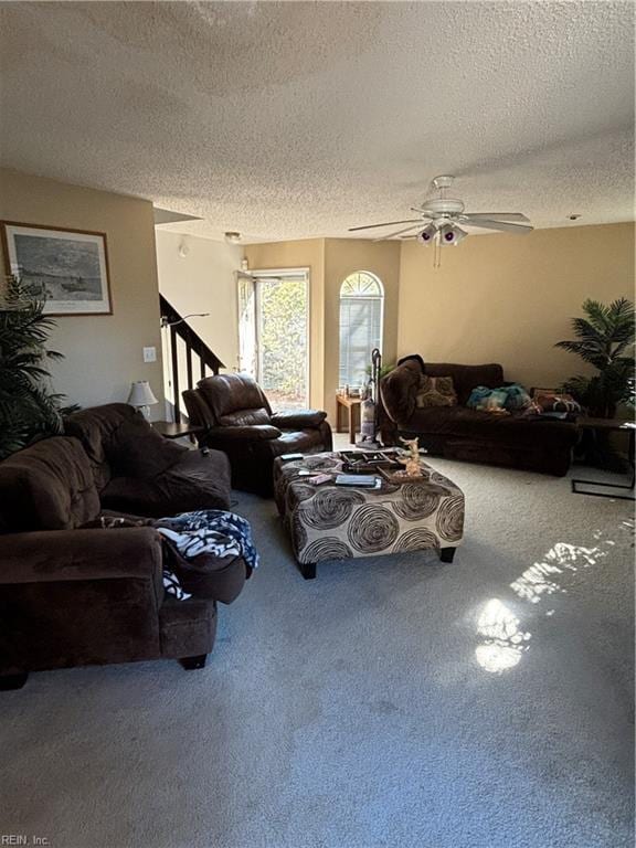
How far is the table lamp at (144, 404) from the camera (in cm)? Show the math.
Endpoints: (147, 381), (147, 421)
True size ~ 32.0 cm
Size in the image = 421 - 381 = 40 px
Focal length ~ 470 px
Depth = focal length * true size / size in the image = 470 * 32.0 / 40 = 376.0 cm
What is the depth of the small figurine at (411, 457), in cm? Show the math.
Endpoints: (407, 439), (412, 477)
True size ~ 25.7 cm
Size in the image = sqrt((412 - 407)**2 + (477 - 439)**2) = 38 px
Depth = focal length * true size / size in the image = 470 * 25.7 / 38 = 317.9 cm
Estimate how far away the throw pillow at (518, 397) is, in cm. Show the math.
Endpoints: (518, 384), (518, 411)
True size ~ 28.8 cm
Size in the image = 411 - 384 = 27 px
Depth = focal length * true size / size in the image = 470 * 28.8 / 27 = 501.3 cm
